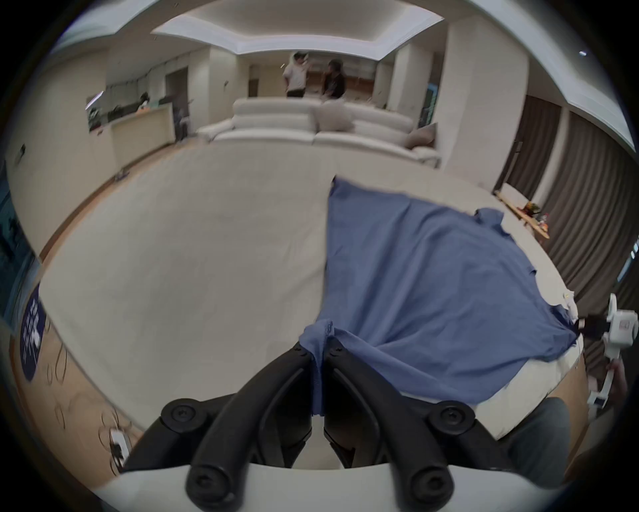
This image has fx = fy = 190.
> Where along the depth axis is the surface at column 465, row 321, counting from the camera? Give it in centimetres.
Roughly 22.0 centimetres from the viewpoint.
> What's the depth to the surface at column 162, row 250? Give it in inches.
I'd say 10.1 inches.
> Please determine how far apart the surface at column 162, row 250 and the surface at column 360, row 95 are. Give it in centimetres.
My estimate is 603.6 centimetres.
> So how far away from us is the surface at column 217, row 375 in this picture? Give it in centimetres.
It's 15.2 centimetres away.
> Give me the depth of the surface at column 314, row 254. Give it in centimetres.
Close to 28.6 centimetres.
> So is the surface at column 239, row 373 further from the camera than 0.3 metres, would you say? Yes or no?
no
